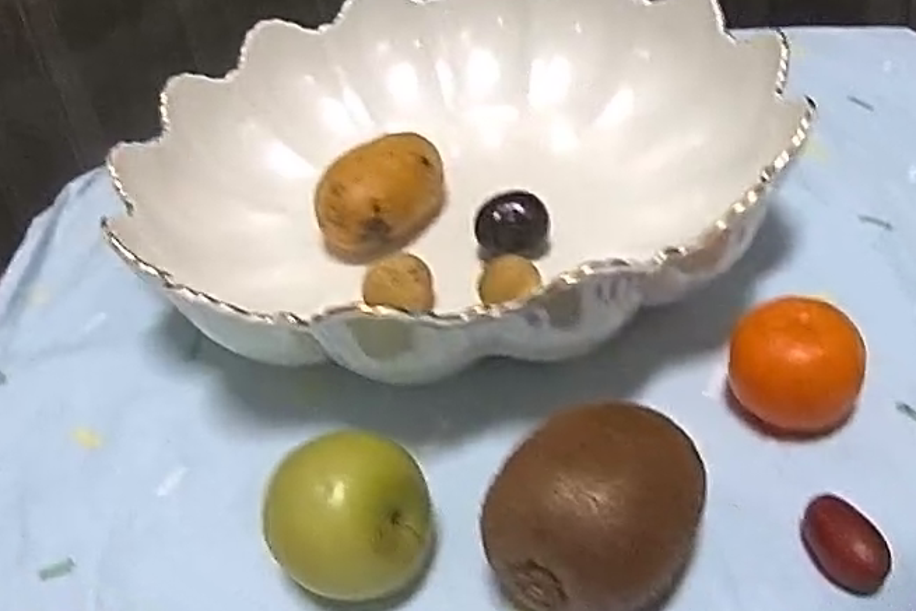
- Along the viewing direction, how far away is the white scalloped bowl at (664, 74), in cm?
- Depth: 38.4 centimeters.
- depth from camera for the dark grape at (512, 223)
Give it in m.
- Close to 0.325 meters.
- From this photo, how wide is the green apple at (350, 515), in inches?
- It's about 1.9 inches across.
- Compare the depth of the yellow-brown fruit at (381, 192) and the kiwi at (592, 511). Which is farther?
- That would be the yellow-brown fruit.
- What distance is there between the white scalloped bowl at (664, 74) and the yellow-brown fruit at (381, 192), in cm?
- About 15.1 centimeters.
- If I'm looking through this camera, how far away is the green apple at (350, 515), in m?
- About 0.220 meters from the camera.
